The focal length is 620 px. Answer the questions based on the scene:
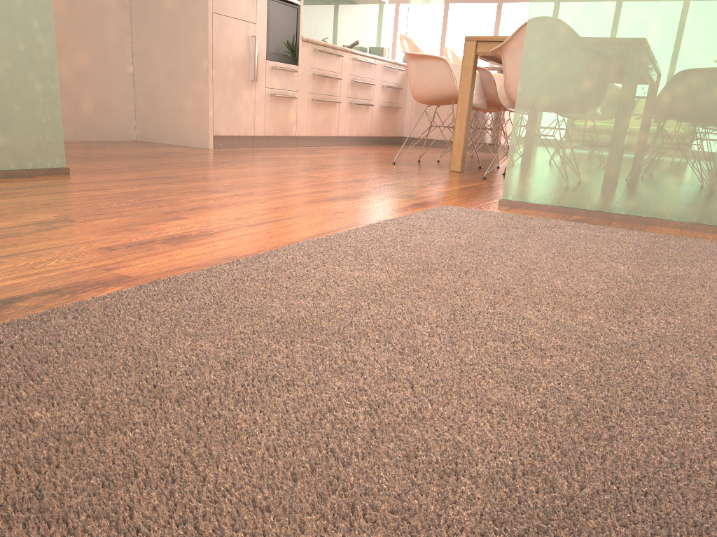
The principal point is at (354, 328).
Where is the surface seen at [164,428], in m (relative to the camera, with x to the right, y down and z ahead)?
(-0.18, 0.09, 0.58)

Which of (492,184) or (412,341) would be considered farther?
(492,184)

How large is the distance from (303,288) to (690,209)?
1760mm

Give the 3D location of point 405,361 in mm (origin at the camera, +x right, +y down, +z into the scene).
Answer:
(66, 43, 786)

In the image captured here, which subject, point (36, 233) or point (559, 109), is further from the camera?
point (559, 109)

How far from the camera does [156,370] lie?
0.72 metres

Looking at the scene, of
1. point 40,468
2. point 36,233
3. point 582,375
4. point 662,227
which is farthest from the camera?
point 662,227

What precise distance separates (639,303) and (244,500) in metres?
0.90

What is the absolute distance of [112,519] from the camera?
46cm

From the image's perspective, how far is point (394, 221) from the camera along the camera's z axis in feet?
5.96

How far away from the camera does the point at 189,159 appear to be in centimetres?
354

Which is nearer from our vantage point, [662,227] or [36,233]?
[36,233]

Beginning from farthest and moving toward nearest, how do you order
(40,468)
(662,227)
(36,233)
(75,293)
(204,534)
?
(662,227) → (36,233) → (75,293) → (40,468) → (204,534)

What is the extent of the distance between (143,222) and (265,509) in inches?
52.9

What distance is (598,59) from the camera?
7.31 ft

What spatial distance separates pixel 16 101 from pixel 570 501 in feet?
8.09

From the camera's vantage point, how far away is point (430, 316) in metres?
0.98

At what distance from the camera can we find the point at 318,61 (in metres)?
5.49

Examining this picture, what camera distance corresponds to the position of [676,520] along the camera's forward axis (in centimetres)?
49

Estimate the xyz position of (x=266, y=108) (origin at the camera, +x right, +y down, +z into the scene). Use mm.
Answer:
(-704, -1776, 4974)

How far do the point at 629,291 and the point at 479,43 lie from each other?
3.07 m

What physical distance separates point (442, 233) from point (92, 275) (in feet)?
3.05

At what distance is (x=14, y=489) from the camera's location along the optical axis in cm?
48
